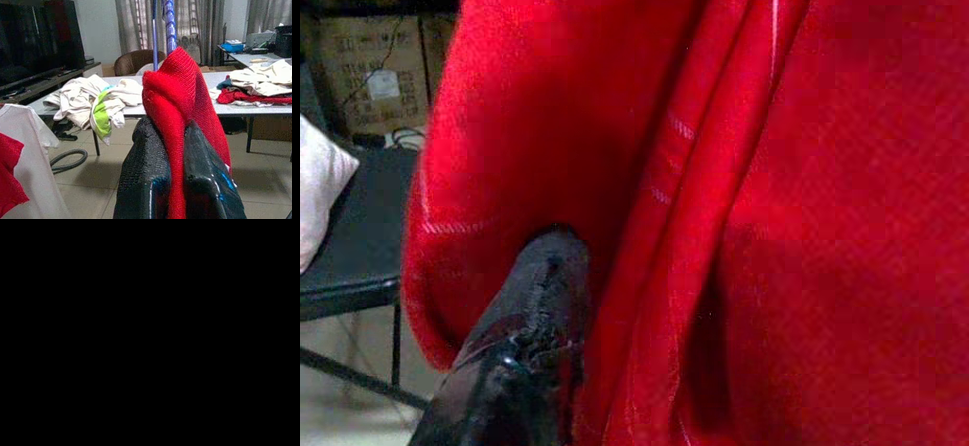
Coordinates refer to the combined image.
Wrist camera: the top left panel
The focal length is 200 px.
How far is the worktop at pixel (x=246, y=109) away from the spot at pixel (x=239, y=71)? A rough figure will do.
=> around 29 centimetres
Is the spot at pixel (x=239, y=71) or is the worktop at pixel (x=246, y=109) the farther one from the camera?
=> the spot at pixel (x=239, y=71)
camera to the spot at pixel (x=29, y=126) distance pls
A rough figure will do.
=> around 87 centimetres
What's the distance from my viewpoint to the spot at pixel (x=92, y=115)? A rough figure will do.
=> around 84 centimetres
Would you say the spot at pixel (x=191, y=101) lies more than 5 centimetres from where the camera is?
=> yes
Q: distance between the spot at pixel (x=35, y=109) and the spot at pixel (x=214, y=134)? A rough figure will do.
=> around 103 centimetres
